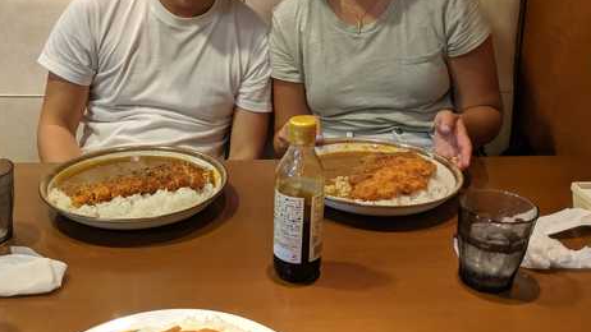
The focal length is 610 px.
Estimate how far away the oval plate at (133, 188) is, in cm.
128.9
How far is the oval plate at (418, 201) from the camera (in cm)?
122.7
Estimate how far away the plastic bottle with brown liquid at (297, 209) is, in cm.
91.5
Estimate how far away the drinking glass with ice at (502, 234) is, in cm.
94.2
